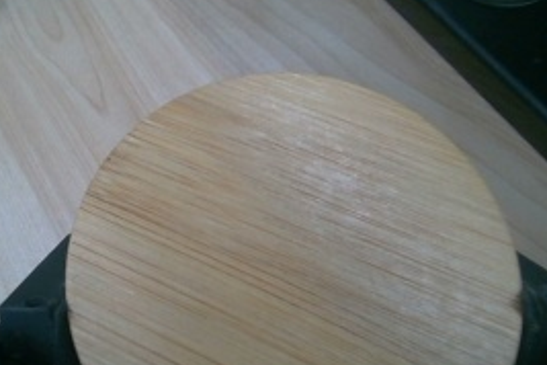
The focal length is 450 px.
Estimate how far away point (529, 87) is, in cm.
17.6
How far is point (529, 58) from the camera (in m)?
0.188
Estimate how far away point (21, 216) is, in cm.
17.7
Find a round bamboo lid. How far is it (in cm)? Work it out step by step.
Location: (293, 267)
Opposite edges: (68, 267), (517, 267)
Size in pixels = 517 - 68 = 449 px
Physical size ≈ 6.1 cm
Distance = focal length × physical size / size in pixels = 450 × 6.1 / 449 = 6.1 cm
